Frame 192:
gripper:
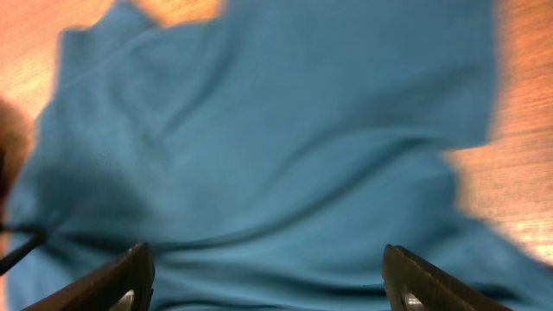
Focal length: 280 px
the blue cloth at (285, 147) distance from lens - 29.5 cm
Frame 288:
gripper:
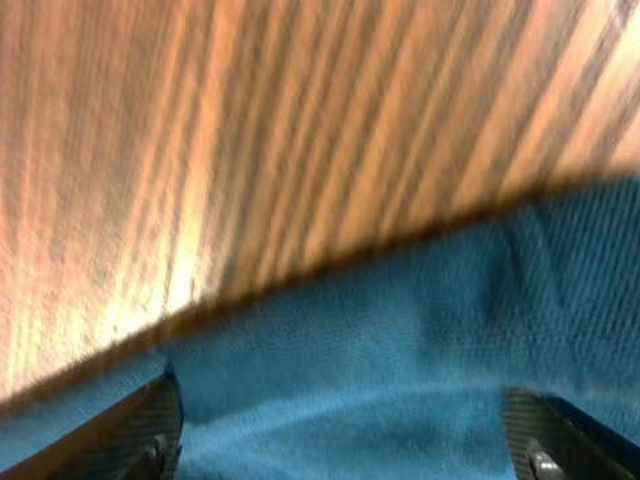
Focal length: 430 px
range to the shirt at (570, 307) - 8.0 cm
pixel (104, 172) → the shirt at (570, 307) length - 9.9 cm
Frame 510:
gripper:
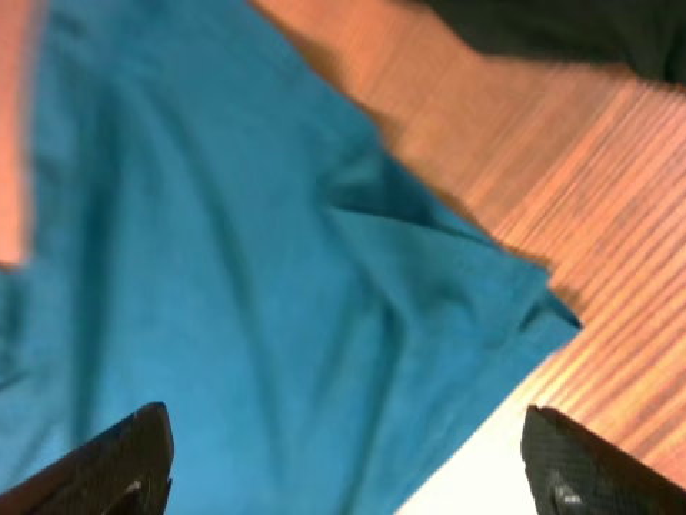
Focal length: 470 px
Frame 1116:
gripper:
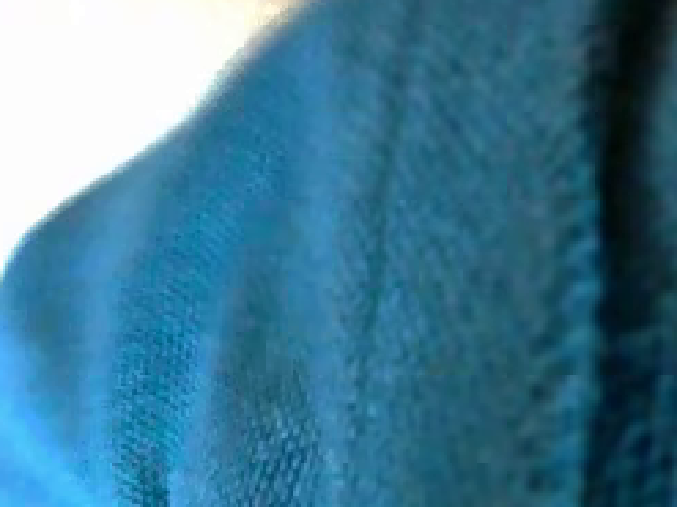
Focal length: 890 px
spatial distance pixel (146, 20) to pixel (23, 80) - 3.0 cm
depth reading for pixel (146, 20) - 17.6 cm
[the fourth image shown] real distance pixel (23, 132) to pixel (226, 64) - 4.7 cm
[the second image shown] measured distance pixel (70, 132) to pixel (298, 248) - 5.3 cm
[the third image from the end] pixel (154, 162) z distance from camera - 9.2 cm
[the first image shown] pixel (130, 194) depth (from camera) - 34.5 cm
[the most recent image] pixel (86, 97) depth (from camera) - 18.5 cm
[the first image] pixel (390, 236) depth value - 27.7 cm
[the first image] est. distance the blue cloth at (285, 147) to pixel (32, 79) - 35.3 cm
